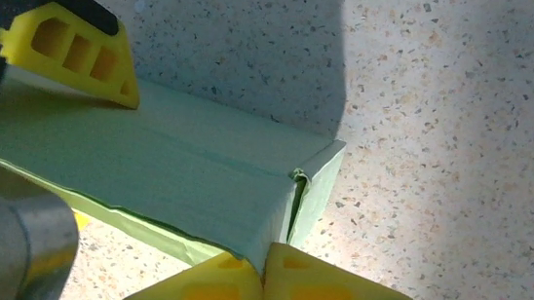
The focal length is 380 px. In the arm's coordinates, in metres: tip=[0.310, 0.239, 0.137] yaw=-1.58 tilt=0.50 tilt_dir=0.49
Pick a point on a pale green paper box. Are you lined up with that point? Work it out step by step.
Pale green paper box: at (197, 176)
Where the gripper would land: (320, 179)
Offset right in the image ≈ -0.020 m
Offset up in the image ≈ 0.020 m
Image right, in the arm's axes = (cos(yaw), sin(yaw)) = (cos(-1.58), sin(-1.58)) = (-0.009, -1.000)
Image up, in the arm's axes = (-sin(yaw), cos(yaw)) = (1.000, -0.009)
Move = offset right × image right + offset up × image up = -0.020 × (-0.009, -1.000) + 0.020 × (1.000, -0.009) = (0.020, 0.020) m
Goal = tip + move = (0.310, 0.239) + (0.020, 0.020) = (0.330, 0.259) m
Distance to move = √(0.020² + 0.020²) = 0.028 m
Lined up (within 0.02 m)? 0.028 ≥ 0.02, so no
